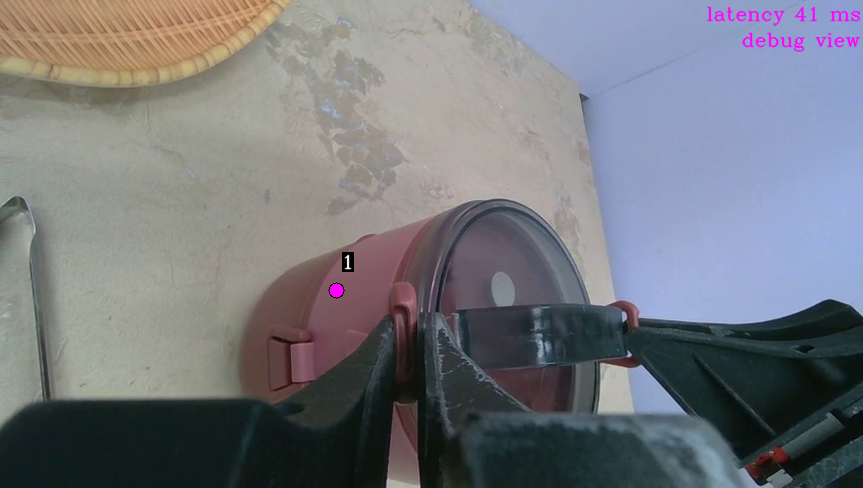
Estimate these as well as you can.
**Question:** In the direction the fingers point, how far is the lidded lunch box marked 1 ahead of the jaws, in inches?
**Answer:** About 2.0 in.

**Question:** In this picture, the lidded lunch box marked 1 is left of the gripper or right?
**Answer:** Left, as far as I can tell.

